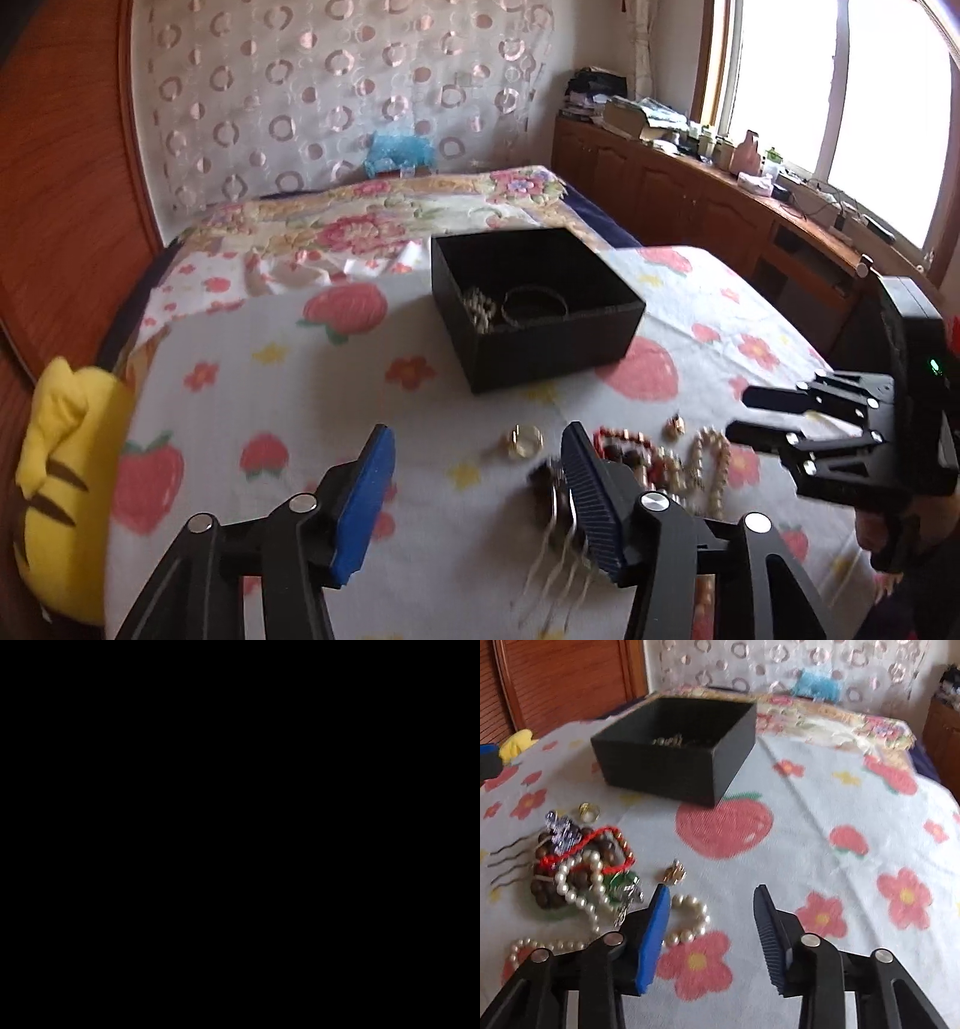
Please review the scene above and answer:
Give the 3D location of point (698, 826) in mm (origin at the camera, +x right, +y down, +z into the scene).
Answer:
(-17, -6, 200)

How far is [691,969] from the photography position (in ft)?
0.410

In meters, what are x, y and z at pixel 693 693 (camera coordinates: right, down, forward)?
(-0.143, -0.790, 1.249)

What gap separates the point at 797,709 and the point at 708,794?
116.0 centimetres

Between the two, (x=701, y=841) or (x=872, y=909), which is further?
(x=701, y=841)

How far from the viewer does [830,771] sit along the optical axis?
25.1 cm

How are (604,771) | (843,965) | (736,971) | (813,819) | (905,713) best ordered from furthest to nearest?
(905,713)
(604,771)
(813,819)
(736,971)
(843,965)

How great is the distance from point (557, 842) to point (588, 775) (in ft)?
0.431

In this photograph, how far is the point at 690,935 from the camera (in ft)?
0.446

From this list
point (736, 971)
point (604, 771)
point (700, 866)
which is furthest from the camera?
point (604, 771)

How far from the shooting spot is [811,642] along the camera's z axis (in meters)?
1.390

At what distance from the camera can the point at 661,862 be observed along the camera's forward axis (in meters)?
0.177

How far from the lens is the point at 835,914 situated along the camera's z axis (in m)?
0.144

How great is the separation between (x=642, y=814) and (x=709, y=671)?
2099mm

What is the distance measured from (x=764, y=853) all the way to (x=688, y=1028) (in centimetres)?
12.7

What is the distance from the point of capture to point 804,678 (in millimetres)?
1618

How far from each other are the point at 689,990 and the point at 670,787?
0.158 m

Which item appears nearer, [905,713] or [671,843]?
[671,843]

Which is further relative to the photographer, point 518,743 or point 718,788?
point 518,743

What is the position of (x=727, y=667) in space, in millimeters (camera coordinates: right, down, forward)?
(73, -1369, 1745)

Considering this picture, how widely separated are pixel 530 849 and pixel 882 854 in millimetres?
307

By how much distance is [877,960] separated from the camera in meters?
0.063

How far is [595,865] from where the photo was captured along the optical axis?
0.143 metres
